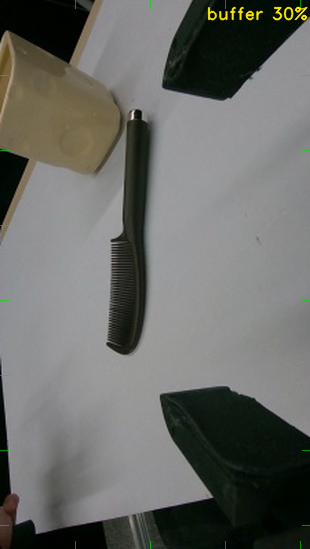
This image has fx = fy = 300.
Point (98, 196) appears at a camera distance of 0.332 m.
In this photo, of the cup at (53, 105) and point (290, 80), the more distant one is the cup at (53, 105).
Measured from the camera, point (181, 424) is 0.071 m away.
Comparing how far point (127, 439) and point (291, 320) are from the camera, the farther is point (127, 439).
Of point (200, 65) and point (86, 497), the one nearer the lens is point (200, 65).
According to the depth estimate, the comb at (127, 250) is 0.268 m from the camera.
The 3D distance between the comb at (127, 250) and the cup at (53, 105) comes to 0.140 m.
